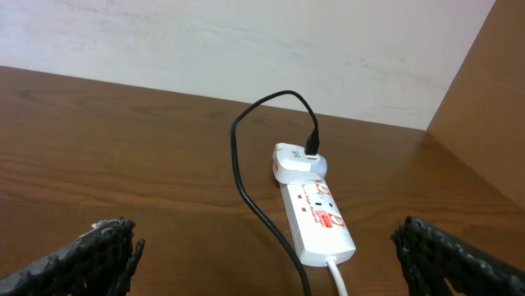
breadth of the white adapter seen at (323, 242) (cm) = 6.2
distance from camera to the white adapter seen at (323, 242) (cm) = 27.3
